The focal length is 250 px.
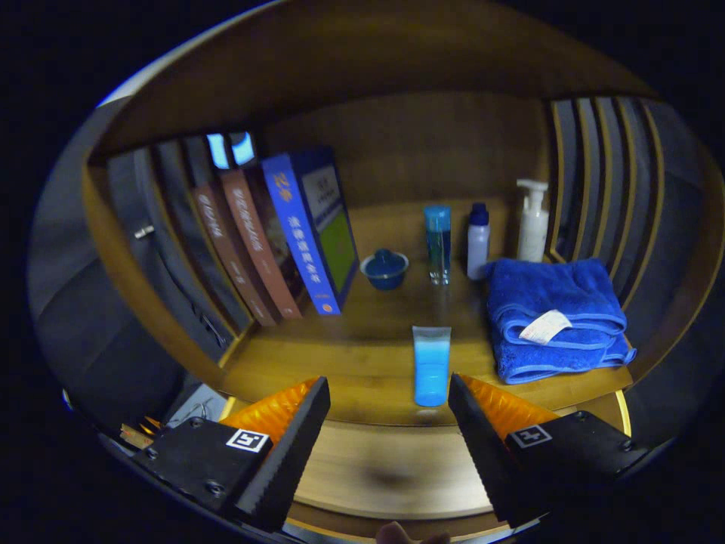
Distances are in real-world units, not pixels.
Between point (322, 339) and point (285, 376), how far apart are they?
0.082 metres

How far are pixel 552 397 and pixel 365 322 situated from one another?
27.4cm

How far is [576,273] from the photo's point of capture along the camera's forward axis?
23.1 cm

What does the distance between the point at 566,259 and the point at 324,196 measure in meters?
0.402

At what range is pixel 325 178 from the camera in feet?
1.198

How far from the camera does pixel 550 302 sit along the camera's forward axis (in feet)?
0.686

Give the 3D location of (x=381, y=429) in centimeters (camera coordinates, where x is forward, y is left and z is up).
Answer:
(20.0, -1.4, -18.0)

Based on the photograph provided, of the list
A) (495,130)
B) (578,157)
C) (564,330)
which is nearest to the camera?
(564,330)

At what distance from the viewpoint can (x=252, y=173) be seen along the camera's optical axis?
0.278m

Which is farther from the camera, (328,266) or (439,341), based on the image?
(328,266)

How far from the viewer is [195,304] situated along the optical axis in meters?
1.057

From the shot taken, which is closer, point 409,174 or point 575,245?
point 575,245

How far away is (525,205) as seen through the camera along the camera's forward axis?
292 mm

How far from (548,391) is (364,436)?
0.202m

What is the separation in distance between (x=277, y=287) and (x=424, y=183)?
1.020 ft

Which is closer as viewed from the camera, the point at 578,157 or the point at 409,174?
the point at 578,157

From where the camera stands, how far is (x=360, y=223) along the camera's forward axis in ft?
1.530

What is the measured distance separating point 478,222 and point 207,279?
395mm

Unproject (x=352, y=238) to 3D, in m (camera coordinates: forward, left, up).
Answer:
(0.480, 0.021, 0.075)

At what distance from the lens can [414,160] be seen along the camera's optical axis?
375 millimetres

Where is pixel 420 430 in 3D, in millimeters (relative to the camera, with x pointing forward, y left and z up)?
(190, -52, -177)

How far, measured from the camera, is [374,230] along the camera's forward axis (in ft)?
1.535

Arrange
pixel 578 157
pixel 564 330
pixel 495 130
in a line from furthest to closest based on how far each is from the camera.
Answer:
pixel 495 130 > pixel 578 157 > pixel 564 330
